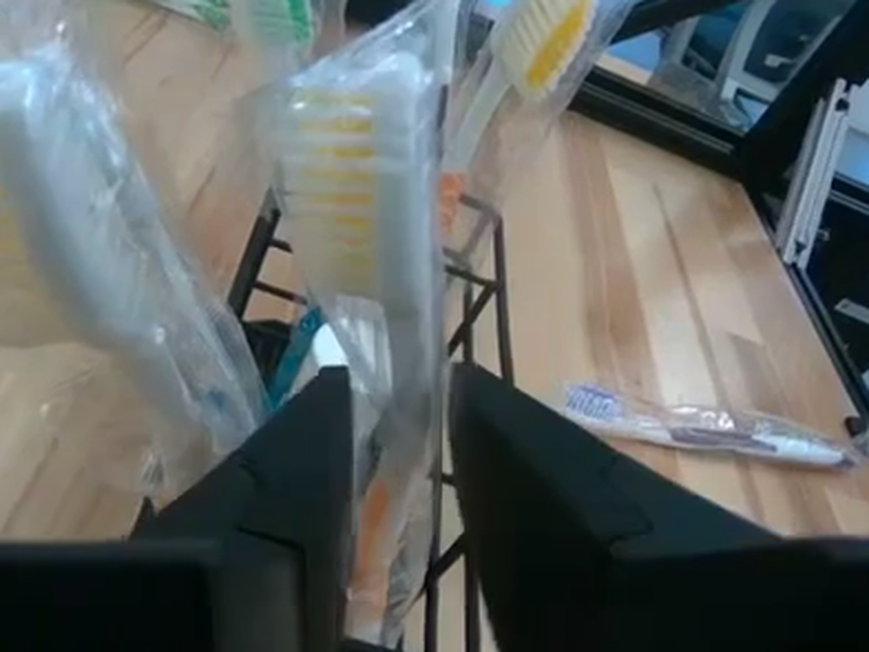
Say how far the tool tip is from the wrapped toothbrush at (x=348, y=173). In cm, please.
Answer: 3.4 centimetres.
